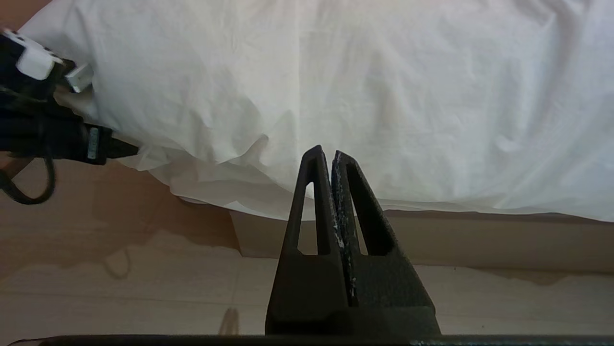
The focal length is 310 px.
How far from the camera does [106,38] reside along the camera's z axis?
14.37 inches

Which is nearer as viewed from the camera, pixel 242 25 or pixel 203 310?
pixel 242 25

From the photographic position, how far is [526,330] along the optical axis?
2.254 feet

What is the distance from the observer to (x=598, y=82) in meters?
0.355

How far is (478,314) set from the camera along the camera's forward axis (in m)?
0.722

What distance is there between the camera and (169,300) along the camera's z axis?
742 millimetres

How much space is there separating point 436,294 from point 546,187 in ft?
1.424

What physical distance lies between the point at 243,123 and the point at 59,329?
0.715 metres

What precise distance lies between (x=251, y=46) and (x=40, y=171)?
1.112 meters

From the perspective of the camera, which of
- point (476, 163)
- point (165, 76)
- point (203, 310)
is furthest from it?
point (203, 310)

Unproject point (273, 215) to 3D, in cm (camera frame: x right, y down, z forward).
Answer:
(-6.0, 6.9, 53.0)

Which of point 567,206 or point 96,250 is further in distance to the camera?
point 96,250

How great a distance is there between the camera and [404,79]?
0.375m

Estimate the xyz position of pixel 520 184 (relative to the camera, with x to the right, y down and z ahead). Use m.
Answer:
(0.286, 0.013, 0.414)

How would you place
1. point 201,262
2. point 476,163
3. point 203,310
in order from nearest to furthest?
1. point 476,163
2. point 203,310
3. point 201,262

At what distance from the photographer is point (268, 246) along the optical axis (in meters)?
0.775

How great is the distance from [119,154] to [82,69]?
0.353 ft

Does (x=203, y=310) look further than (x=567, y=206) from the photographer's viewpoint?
Yes

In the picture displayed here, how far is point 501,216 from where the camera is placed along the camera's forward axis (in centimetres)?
63.5

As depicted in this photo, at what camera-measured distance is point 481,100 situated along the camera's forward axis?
38.0 cm

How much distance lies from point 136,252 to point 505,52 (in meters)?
0.917

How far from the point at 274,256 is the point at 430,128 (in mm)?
557

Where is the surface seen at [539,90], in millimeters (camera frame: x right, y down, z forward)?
(283, -104, 375)
